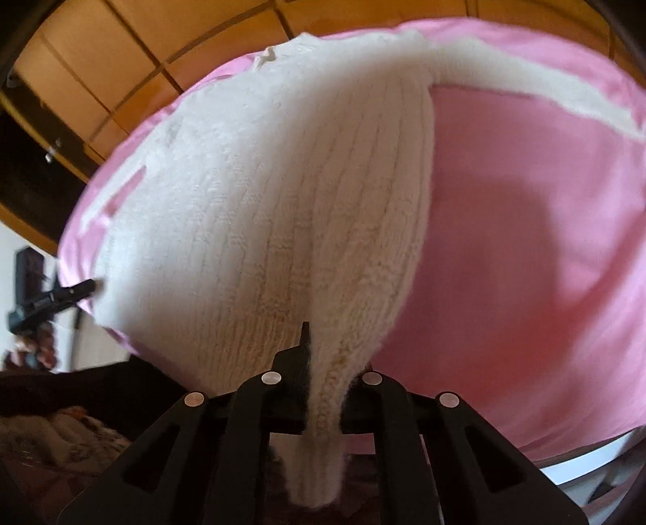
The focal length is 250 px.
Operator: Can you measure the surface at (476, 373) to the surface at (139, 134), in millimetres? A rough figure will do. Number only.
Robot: 898
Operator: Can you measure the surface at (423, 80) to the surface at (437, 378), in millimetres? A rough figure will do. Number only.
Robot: 274
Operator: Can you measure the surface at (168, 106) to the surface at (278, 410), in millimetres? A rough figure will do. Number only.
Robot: 796
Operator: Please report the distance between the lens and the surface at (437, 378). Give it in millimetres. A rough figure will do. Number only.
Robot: 117
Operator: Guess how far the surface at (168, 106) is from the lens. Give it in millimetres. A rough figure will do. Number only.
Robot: 496
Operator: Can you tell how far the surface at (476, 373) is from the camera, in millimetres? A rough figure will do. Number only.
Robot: 111
